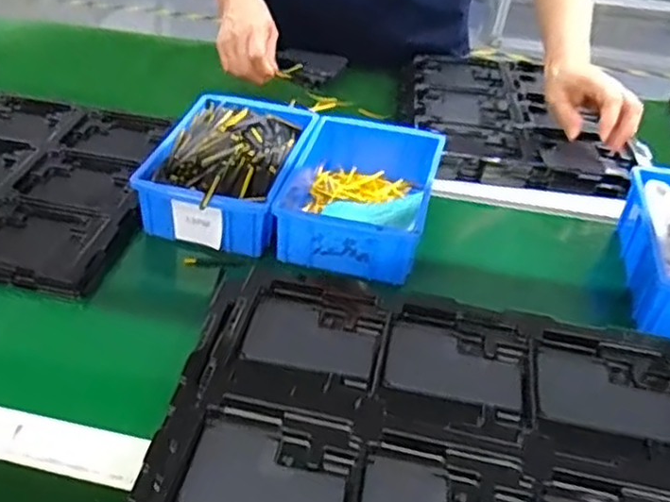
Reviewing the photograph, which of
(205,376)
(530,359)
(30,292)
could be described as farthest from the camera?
(30,292)

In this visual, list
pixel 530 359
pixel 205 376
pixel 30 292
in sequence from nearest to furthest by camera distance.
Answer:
pixel 205 376
pixel 530 359
pixel 30 292

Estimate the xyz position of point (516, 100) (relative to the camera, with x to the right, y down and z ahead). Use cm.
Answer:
(23.4, -19.3, 97.1)

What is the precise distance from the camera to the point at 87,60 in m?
1.01

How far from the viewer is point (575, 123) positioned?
2.789ft

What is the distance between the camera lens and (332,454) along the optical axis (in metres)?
0.41

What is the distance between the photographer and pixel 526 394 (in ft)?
1.52

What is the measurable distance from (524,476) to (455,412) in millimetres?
60

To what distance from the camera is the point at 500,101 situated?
38.18 inches

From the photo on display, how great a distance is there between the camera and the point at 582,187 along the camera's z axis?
817 millimetres

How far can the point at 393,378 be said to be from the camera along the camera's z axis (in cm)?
46.7

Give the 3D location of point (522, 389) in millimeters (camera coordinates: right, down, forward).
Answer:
(123, 94, 470)

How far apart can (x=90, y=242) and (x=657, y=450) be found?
496 millimetres

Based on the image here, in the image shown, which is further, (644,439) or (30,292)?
(30,292)

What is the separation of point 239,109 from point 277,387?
1.361ft

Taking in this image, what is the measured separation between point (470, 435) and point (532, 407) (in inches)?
1.96

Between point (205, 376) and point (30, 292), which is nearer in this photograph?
point (205, 376)

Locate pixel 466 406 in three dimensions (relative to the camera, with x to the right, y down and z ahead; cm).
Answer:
(8.4, 10.3, 45.4)

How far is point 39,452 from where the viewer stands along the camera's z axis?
17.68 inches

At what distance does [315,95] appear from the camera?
3.191ft

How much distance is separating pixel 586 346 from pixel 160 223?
38.8 centimetres

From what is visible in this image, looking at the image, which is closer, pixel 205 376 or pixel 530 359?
pixel 205 376

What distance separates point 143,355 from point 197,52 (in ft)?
1.70
